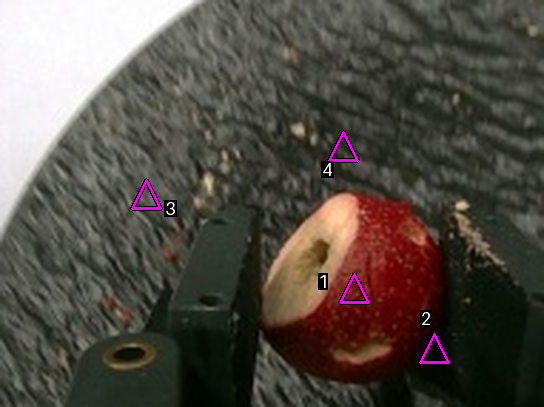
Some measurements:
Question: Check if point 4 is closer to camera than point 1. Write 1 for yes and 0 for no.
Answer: 0

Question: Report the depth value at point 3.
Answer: That's 182 millimetres.

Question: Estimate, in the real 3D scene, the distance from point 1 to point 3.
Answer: Estimated: 106 millimetres.

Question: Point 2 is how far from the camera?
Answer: Point 2 sits about 121 millimetres away.

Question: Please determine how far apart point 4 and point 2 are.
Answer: The distance is about 61 millimetres.

